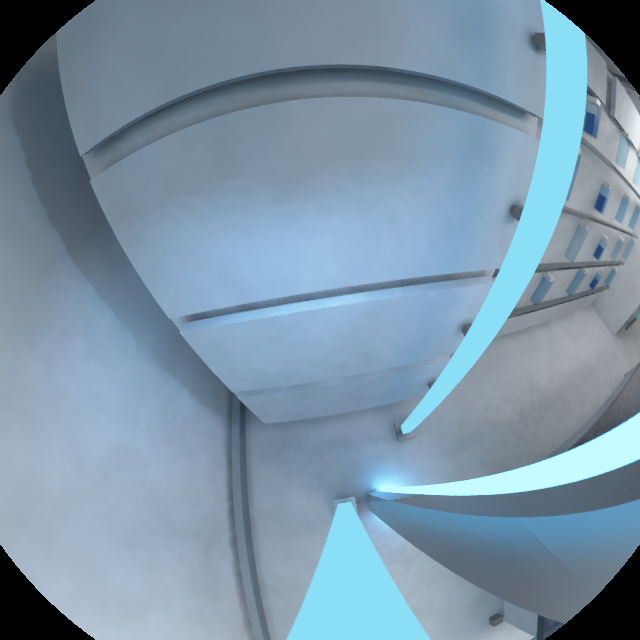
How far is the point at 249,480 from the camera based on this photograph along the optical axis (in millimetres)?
1332

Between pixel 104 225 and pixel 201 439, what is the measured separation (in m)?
1.19

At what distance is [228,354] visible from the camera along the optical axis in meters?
0.82

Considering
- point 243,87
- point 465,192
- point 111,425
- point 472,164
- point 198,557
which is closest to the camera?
point 243,87

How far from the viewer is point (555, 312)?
1748 mm

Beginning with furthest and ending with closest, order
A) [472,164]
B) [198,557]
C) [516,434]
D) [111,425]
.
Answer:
[516,434]
[198,557]
[111,425]
[472,164]

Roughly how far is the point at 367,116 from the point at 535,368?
8.272 ft

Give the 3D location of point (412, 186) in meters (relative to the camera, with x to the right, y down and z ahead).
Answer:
(0.208, -0.300, 0.443)

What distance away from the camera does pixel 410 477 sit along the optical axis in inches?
49.45

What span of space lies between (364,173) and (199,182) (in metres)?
0.34

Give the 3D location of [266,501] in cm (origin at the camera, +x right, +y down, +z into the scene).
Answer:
(-36.1, 122.3, 123.0)

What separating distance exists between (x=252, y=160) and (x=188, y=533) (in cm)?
143.0

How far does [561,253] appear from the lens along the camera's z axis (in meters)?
1.08

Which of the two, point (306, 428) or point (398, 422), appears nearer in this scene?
point (398, 422)

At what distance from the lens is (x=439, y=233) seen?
545 mm

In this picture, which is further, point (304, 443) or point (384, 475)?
point (304, 443)

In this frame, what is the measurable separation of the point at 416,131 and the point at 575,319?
11.821ft

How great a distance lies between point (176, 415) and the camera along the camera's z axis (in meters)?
0.95

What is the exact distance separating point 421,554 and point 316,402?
1.30 m

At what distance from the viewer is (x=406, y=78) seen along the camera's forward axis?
11.25 inches

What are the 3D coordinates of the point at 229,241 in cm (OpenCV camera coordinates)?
(-20.8, -18.1, 49.5)

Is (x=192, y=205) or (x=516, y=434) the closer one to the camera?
(x=192, y=205)

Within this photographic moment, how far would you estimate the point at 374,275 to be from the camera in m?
0.63
